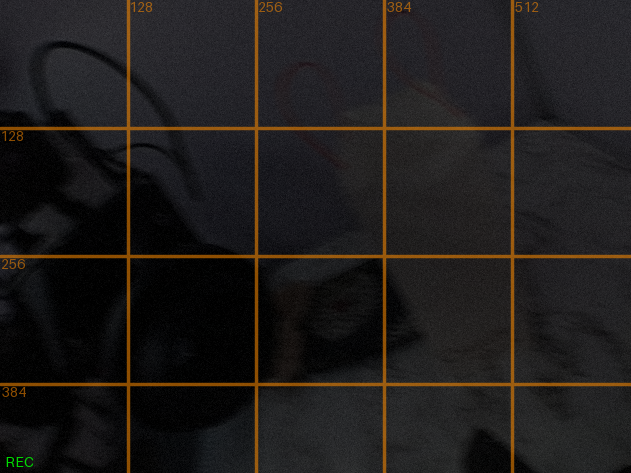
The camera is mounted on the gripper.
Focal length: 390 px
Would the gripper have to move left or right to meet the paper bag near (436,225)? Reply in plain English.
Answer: Right, no doubt.
